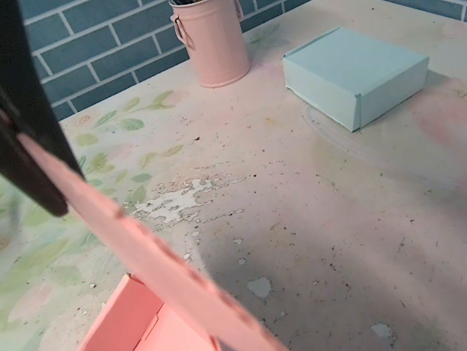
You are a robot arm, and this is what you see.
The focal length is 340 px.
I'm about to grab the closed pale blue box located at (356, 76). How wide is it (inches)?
7 inches

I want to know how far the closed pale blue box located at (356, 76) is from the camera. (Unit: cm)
40 centimeters

